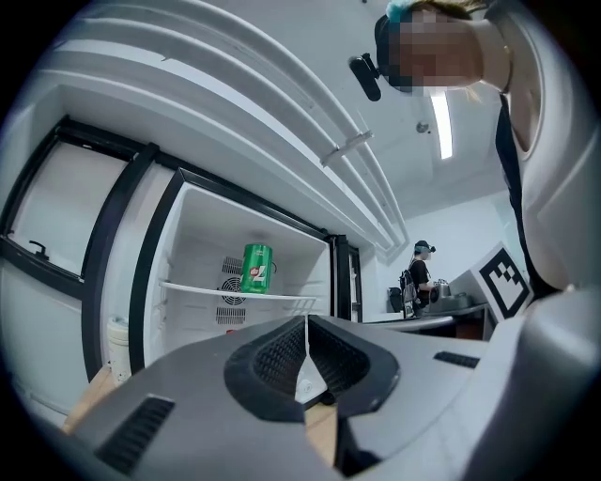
**Question:** Taking depth into account, what's the distance between point (414, 199) and point (255, 164)?
**Answer:** 127.8 in

**Question:** What's the camera depth reading for point (371, 191)?
**Answer:** 55.4 in

**Question:** distance camera point (414, 199)
**Answer:** 99.5 in

**Question:** Can you tell how far point (372, 162) is from the camera?
**Answer:** 37.8 in

**Question:** What is the depth value of point (285, 248)?
**Answer:** 16.4 in

**Question:** Guess how far point (255, 164) is from the lens.
**Answer:** 31.7 in

